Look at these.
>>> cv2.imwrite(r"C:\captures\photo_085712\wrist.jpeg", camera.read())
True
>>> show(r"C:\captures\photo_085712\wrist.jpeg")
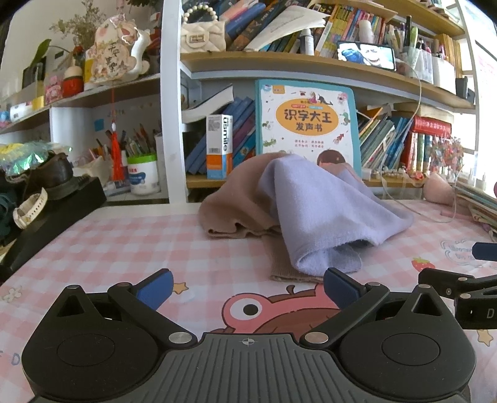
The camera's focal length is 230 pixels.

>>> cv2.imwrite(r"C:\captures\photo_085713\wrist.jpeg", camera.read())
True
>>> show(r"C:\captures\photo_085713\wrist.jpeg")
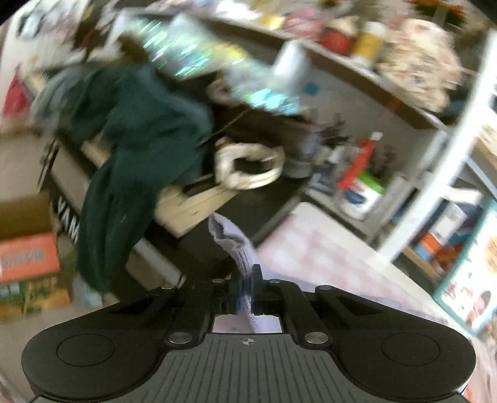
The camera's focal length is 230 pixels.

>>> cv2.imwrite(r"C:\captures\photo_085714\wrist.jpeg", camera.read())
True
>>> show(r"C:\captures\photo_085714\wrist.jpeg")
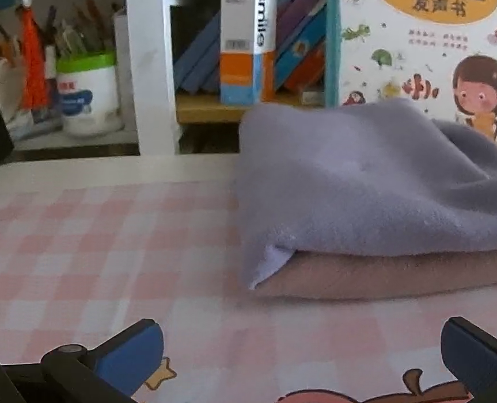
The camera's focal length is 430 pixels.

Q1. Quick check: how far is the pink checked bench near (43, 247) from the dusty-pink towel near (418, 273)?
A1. 25 cm.

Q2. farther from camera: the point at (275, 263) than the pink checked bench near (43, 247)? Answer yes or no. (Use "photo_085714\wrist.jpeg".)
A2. No.

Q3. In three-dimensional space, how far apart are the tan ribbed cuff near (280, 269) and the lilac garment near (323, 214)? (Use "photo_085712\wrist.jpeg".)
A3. 8 cm.

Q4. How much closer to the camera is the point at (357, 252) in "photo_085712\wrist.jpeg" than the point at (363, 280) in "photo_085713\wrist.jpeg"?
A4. 5 cm.

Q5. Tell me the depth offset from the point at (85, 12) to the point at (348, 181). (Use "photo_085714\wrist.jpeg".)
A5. -36 cm.

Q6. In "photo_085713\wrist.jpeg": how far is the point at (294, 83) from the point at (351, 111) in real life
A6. 19 cm.

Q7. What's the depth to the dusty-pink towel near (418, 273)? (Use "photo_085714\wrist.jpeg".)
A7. 21 cm.

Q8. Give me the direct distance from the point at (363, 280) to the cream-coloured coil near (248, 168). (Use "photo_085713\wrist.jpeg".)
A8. 23 cm.

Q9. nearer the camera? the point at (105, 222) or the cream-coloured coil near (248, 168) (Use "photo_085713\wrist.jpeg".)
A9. The point at (105, 222).

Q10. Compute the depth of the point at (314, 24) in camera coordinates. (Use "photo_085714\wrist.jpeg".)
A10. 45 cm.

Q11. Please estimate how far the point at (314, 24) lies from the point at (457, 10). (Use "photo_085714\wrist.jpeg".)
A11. 16 cm.

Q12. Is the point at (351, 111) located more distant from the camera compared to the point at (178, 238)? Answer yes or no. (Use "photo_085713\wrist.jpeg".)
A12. Yes.

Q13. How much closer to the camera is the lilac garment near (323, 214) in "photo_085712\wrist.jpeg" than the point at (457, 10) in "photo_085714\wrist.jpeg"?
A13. 13 cm.

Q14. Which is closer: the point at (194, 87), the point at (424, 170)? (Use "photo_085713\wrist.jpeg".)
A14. The point at (194, 87).

